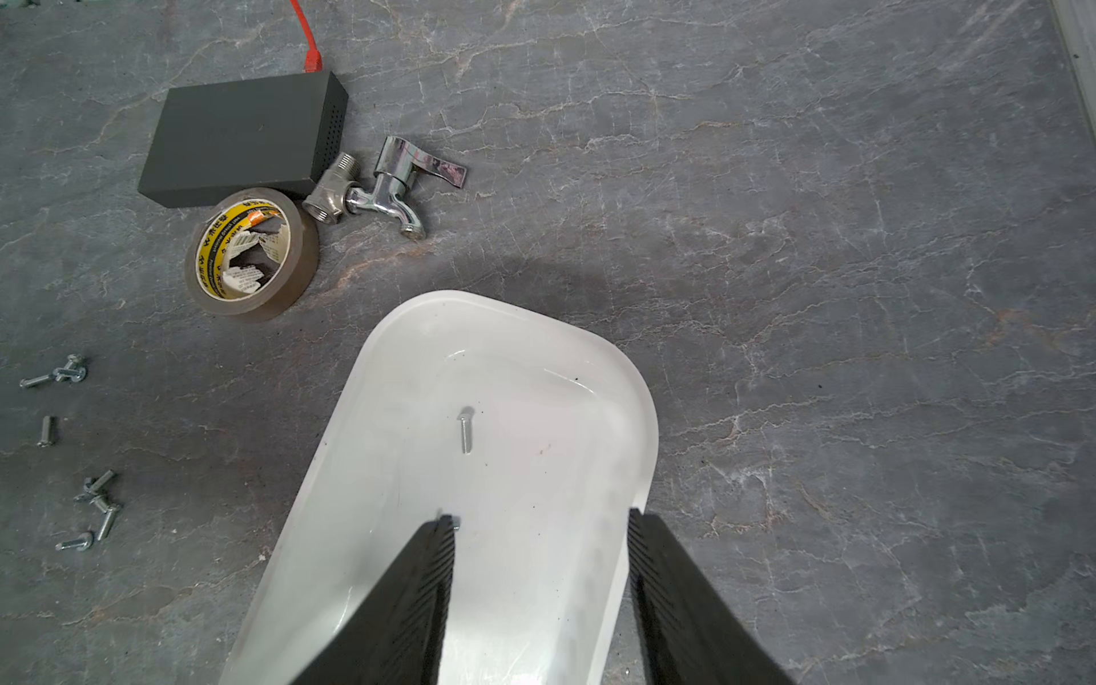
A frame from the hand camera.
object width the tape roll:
3.9 inches
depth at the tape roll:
12.2 inches
